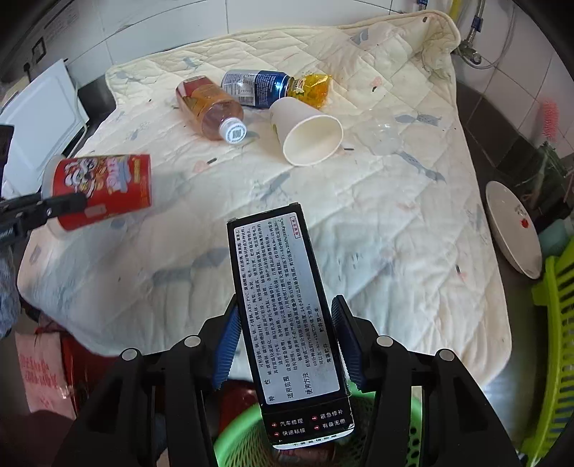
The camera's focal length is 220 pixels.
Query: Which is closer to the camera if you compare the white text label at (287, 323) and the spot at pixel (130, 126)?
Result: the white text label at (287, 323)
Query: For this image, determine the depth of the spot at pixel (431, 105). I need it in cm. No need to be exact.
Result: 27 cm
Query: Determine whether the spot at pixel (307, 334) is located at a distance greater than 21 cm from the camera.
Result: no
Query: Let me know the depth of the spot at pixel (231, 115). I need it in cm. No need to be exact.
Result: 24 cm
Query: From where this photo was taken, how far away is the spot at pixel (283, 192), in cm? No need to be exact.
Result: 23 cm
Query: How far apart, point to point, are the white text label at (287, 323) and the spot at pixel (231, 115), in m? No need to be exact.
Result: 0.25 m
